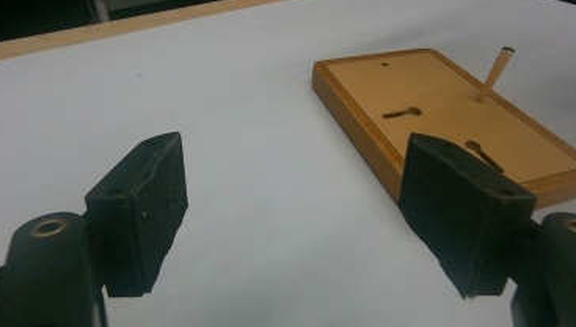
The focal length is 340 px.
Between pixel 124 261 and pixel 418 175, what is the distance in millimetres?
81

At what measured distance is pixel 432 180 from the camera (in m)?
0.095

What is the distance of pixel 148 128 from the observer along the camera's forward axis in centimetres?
24.5

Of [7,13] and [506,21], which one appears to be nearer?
[506,21]

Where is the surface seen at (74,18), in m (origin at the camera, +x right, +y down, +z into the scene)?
(-1.030, -0.700, 1.603)

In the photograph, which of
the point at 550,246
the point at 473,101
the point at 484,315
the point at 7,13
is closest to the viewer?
the point at 550,246

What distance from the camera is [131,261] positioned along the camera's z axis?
0.239ft

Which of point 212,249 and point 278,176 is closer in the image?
point 212,249

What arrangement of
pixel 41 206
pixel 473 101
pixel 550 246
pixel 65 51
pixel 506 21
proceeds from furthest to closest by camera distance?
pixel 506 21, pixel 65 51, pixel 473 101, pixel 41 206, pixel 550 246

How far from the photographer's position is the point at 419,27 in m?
0.424

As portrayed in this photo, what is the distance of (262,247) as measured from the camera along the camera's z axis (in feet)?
0.584

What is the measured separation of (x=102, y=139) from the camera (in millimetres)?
233

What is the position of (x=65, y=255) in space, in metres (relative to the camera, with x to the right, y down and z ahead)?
(-0.042, 0.017, 0.061)

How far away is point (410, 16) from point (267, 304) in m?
0.423

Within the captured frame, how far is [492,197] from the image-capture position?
0.249ft

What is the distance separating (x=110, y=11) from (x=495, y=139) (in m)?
1.643

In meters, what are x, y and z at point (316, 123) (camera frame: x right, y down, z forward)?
(0.021, -0.031, 0.264)

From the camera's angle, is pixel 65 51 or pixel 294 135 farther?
pixel 65 51

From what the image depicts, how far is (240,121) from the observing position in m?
0.258

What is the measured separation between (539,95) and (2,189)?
1.393ft

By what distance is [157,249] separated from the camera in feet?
0.269

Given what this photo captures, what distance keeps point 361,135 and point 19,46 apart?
1.269 ft

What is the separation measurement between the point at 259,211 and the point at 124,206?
129 mm
